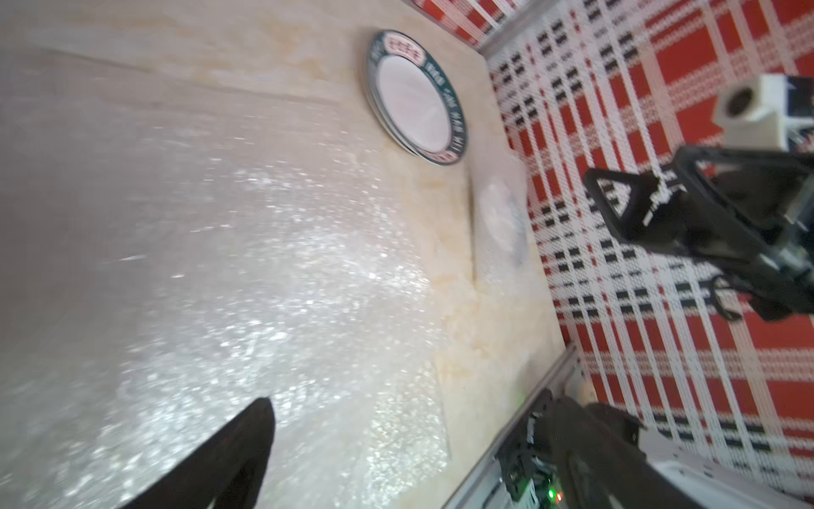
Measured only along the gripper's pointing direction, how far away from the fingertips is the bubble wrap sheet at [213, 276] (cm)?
13.2 cm
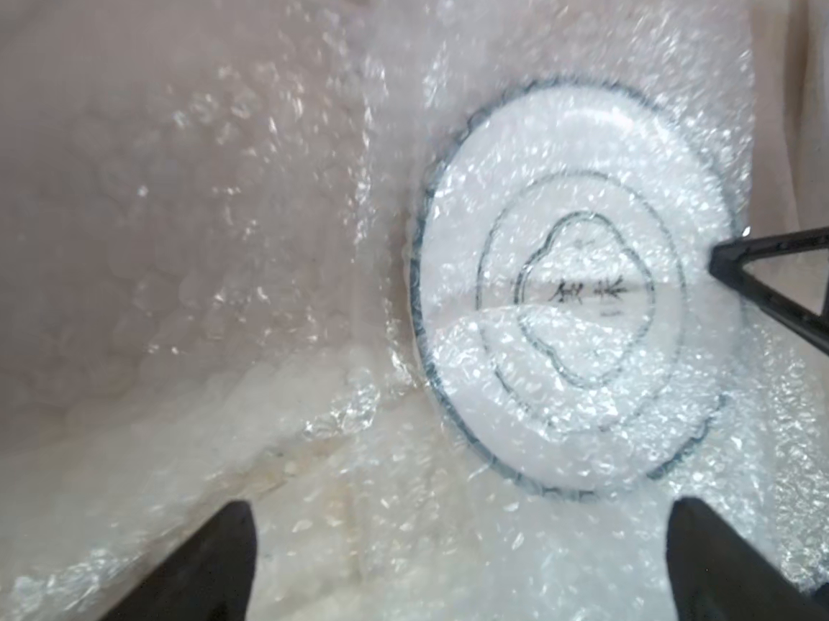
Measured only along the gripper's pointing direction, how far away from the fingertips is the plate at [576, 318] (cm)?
13.6 cm
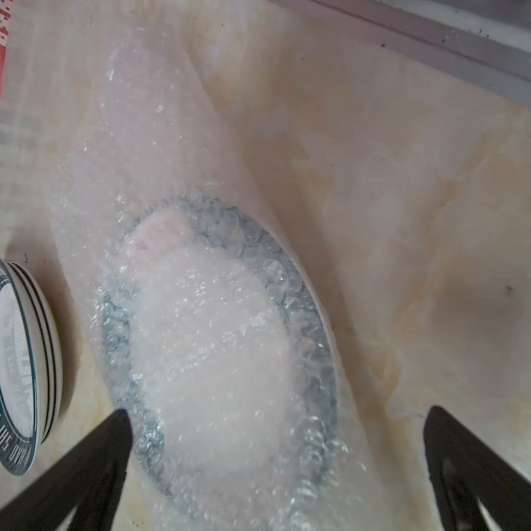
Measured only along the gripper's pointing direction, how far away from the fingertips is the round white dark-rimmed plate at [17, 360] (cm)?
18.4 cm
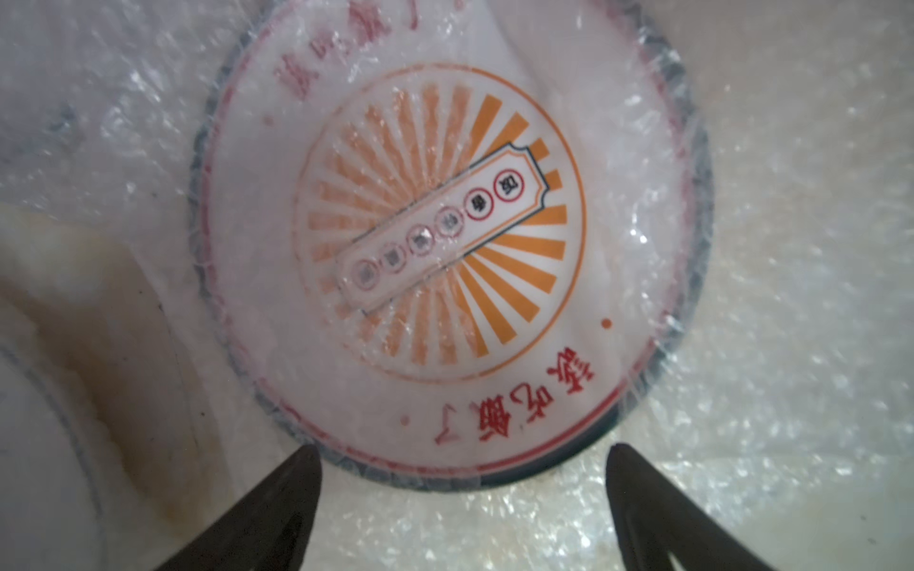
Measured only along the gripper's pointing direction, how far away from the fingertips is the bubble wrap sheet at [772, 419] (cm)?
1.8 cm
